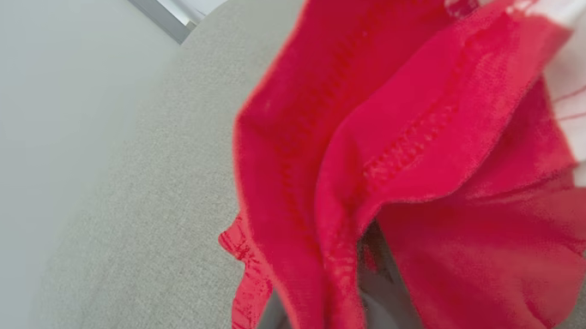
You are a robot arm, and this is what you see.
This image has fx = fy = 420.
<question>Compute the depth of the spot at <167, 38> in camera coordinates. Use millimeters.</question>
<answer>977 millimeters</answer>
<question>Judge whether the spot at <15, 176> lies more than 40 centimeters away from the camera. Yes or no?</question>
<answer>yes</answer>
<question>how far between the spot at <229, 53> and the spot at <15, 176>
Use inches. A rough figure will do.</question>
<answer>24 inches</answer>
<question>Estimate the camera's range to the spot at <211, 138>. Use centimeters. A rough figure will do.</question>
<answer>40 centimeters</answer>
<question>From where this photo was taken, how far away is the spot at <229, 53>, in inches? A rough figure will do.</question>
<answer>19 inches</answer>
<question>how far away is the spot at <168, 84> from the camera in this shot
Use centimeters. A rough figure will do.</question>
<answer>57 centimeters</answer>
